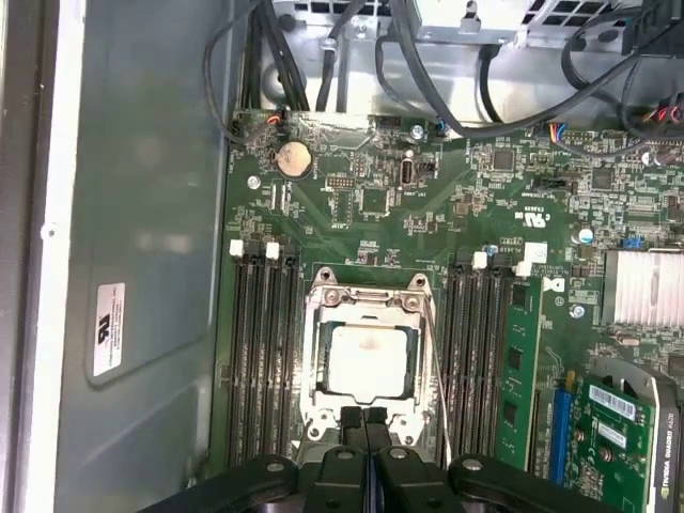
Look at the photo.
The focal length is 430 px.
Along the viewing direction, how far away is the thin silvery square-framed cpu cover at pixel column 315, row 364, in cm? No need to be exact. 24
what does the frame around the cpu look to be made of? It looks like shiny, silvery metal.
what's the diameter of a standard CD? A standard CD is 120 mm across.
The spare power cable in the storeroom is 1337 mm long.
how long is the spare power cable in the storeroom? 1337 mm
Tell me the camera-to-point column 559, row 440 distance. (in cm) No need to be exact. 24
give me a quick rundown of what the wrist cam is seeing Top-down view into an open computer chassis with a green motherboard, a CPU in its socket and black memory slots on both sides of it. Black cables run across the top, and a card and a finned heatsink sit on the right. The black gripper reaches in from the bottom edge, with its tips by the CPU socket.
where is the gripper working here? Inside an open computer case
